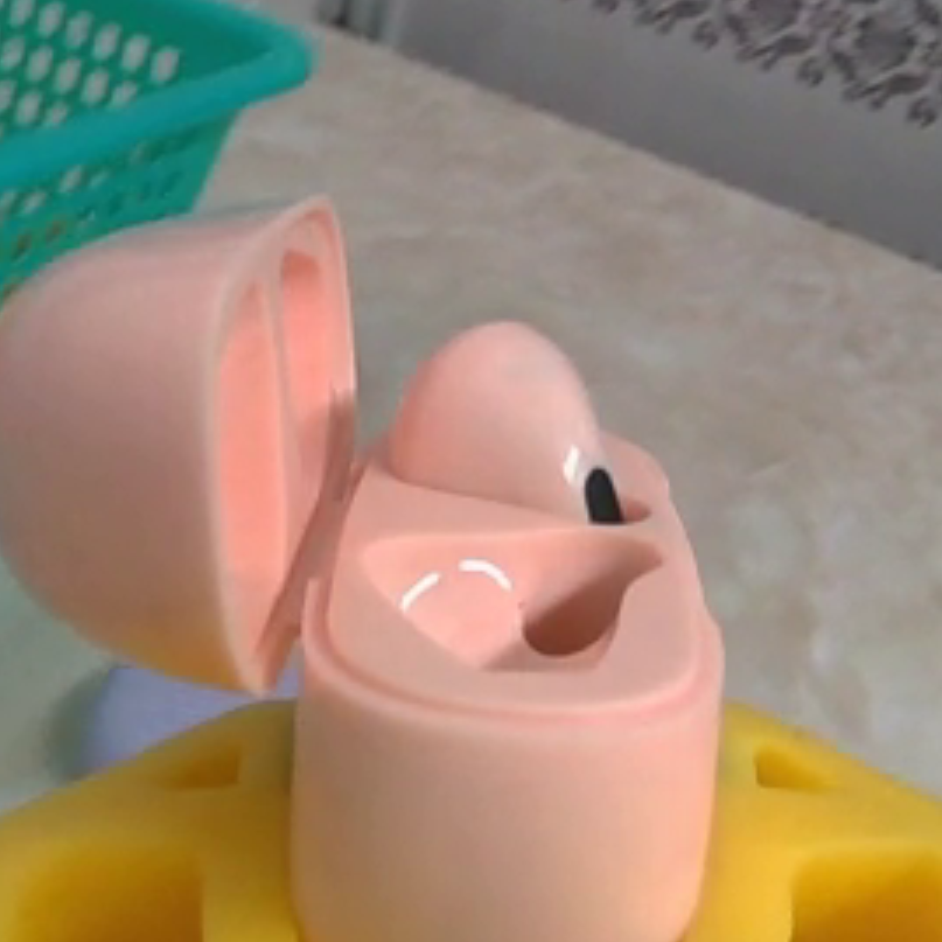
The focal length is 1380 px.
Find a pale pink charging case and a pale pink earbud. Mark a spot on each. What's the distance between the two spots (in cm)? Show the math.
Pale pink charging case: pixel (481, 590), depth ≈ 7.5 cm
Pale pink earbud: pixel (495, 425), depth ≈ 8.5 cm
Offset across the image ≈ 0.8 cm
Depth offset = 8.5 - 7.5 = 1.0 cm
Total distance = sqrt(offset across the image^2 + depth offset^2) = sqrt(0.8^2 + 1.0^2) = 1.3 cm
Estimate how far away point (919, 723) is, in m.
0.34
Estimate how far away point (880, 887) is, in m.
0.07
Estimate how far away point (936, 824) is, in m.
0.07
